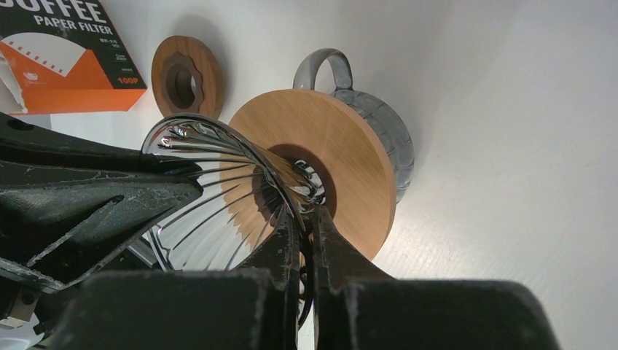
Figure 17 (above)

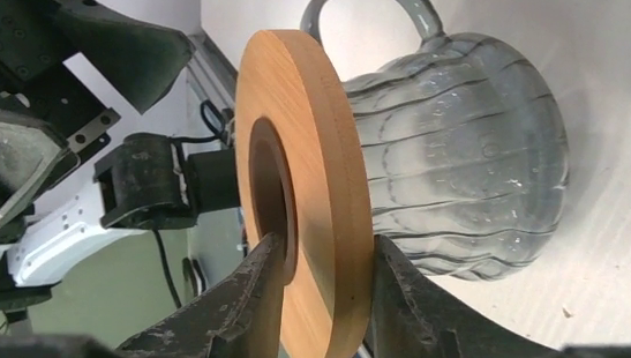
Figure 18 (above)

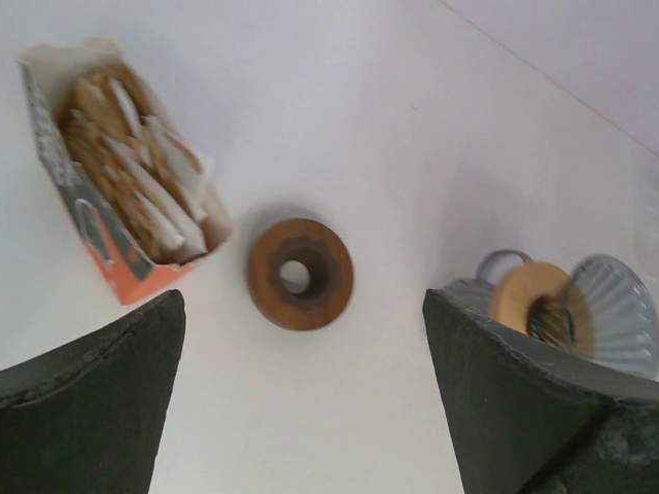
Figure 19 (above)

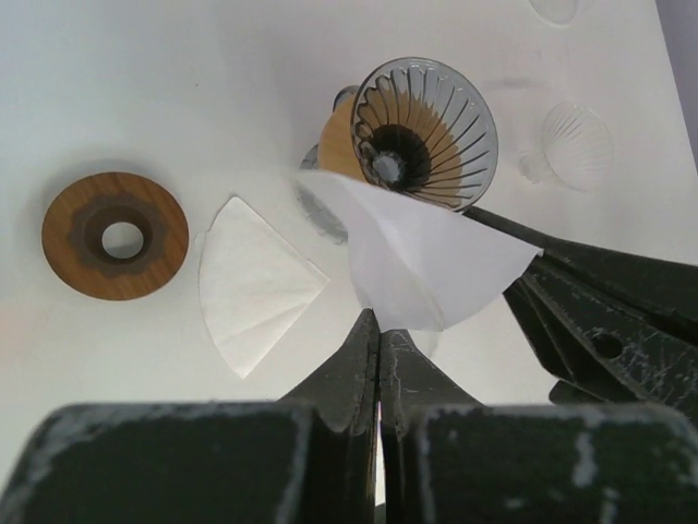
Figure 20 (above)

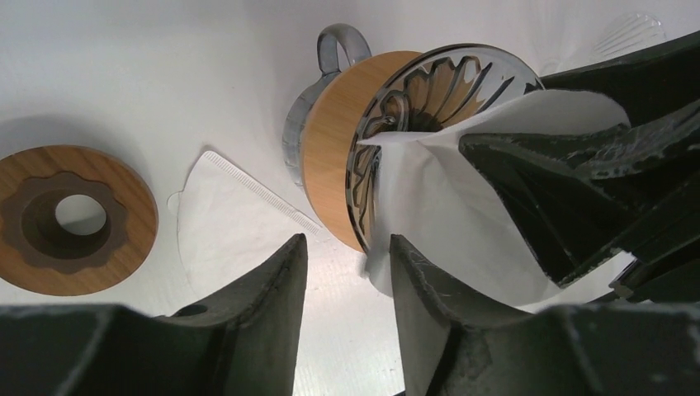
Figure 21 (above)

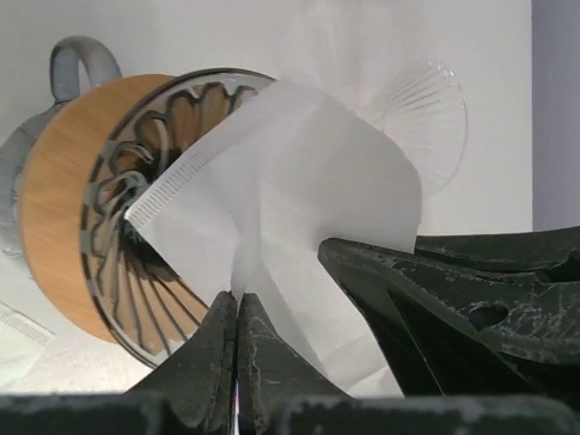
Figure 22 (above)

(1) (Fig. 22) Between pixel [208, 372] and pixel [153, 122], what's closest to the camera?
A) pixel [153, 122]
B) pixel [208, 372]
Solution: B
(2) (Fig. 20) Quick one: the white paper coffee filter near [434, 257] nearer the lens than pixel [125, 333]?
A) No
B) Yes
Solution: B
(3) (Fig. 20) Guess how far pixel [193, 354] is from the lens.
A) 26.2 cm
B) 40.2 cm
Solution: B
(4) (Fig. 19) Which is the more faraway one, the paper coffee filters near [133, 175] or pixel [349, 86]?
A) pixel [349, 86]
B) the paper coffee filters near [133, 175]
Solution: A
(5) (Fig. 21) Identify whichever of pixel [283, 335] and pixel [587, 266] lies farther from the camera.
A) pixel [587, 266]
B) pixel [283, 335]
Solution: A
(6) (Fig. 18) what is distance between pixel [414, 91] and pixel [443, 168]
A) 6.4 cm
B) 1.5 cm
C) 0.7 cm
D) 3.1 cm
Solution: D
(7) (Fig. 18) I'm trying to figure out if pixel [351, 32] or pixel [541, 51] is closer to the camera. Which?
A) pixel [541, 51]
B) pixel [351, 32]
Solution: A
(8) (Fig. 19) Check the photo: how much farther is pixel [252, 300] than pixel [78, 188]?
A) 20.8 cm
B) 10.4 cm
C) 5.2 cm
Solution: B
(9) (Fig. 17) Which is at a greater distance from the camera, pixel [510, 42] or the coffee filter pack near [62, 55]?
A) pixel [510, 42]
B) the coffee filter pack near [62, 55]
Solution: B
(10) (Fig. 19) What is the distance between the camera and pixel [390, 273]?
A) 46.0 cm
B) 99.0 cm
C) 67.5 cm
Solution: A
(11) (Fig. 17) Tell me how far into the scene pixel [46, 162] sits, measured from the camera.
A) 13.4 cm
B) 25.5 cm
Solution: A
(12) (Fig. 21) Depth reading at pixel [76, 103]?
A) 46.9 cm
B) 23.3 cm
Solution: B
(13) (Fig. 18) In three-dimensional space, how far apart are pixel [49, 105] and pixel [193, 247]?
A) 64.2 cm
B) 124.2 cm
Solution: A
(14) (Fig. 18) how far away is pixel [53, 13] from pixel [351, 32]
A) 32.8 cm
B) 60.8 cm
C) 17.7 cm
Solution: C
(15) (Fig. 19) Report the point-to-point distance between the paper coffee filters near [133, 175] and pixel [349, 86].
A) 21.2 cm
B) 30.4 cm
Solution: B
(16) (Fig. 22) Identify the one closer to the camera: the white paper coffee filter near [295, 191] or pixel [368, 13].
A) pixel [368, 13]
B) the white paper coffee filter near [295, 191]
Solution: B
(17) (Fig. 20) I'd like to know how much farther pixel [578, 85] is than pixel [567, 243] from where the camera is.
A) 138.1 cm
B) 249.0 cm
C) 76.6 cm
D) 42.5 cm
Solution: D
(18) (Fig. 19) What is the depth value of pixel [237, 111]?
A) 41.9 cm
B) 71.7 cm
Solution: A
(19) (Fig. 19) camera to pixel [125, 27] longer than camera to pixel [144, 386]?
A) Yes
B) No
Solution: A
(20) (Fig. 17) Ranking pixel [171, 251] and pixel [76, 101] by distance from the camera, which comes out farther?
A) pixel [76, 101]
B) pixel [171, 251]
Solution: A
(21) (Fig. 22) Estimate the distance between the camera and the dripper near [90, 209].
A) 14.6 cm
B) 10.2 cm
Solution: A
